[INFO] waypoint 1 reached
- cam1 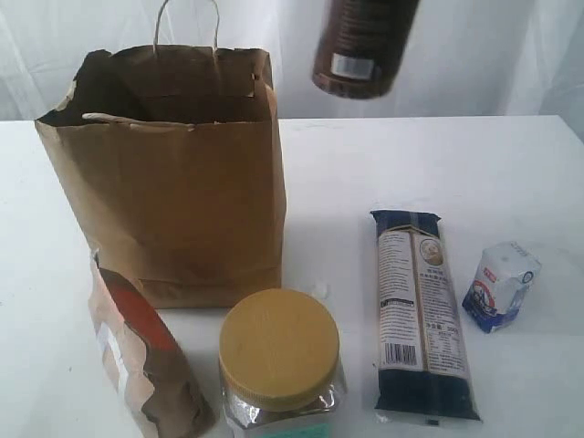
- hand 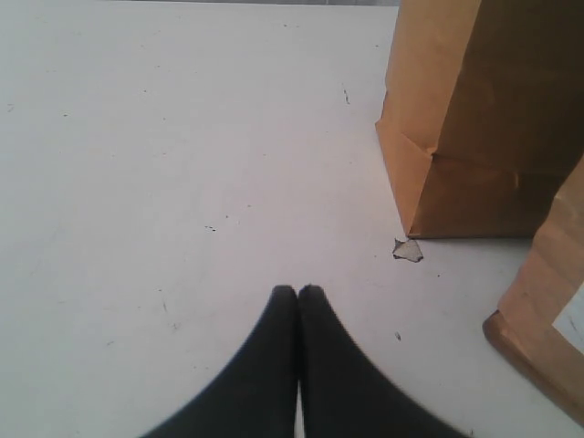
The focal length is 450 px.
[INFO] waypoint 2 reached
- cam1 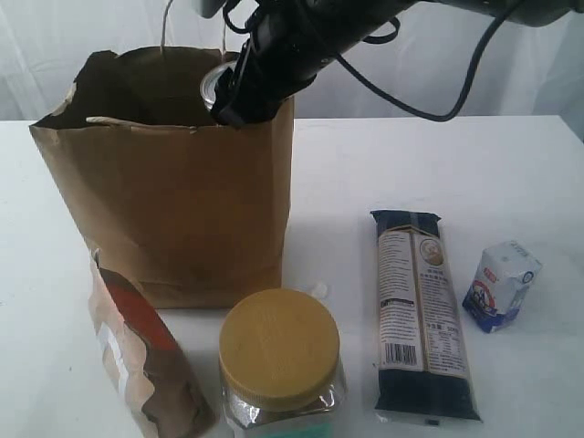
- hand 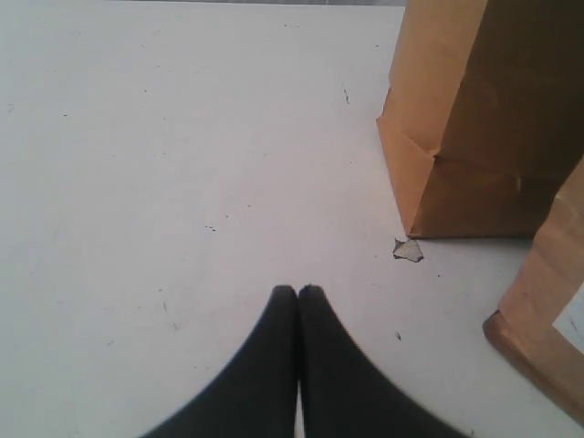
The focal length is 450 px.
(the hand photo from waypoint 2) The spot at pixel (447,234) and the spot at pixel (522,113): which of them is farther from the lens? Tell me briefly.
The spot at pixel (447,234) is the more distant one.
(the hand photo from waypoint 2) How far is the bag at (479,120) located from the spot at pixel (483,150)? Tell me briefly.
Close to 0.022 m.
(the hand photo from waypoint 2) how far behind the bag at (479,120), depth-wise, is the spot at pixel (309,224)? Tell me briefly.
That's about 0.074 m.
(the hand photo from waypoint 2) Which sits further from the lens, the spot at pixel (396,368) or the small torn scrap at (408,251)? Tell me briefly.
The small torn scrap at (408,251) sits farther back.
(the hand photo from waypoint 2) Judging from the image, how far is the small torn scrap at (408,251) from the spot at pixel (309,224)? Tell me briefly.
It comes to 0.072 m.
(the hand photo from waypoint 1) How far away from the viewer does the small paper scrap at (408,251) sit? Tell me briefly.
Looks like 0.313 m.
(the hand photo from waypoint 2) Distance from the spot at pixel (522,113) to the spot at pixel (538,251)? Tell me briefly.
Approximately 0.079 m.
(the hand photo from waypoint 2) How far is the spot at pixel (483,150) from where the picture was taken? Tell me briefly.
Approximately 0.268 m.
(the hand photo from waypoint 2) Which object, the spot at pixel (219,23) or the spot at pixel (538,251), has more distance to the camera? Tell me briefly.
That's the spot at pixel (219,23).
